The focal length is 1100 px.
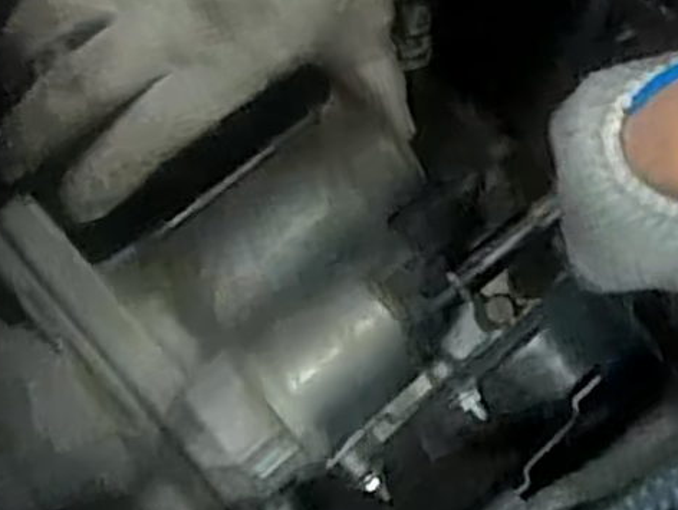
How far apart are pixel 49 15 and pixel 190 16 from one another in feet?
0.183

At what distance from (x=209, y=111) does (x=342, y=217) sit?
0.069m

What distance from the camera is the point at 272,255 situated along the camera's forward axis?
424 mm

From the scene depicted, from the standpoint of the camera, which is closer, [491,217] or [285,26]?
[285,26]

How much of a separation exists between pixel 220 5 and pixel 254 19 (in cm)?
1.3

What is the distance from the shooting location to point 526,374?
19.46 inches

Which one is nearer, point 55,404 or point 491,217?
point 55,404

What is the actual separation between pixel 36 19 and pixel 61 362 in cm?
12.4

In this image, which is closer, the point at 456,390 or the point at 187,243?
the point at 187,243

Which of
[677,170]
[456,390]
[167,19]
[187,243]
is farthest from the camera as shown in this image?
[456,390]

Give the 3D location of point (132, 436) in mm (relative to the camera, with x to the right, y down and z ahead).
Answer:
(-73, 64, 396)

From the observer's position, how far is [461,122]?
1.675ft

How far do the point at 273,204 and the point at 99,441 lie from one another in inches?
4.37

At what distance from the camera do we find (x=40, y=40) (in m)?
0.401

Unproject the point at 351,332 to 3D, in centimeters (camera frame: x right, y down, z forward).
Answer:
(0.4, 2.8, 39.4)

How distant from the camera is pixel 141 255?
423mm

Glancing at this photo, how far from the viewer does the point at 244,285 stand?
1.366 ft

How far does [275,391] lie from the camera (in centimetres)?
38.4

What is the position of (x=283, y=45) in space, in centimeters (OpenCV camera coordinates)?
(-1.9, -7.3, 38.4)

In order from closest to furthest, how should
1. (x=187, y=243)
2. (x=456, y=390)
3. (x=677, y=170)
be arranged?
(x=677, y=170) < (x=187, y=243) < (x=456, y=390)

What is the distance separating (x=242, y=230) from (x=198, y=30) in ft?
0.275

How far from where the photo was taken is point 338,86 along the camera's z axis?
1.443 ft

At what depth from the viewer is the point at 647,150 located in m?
0.328
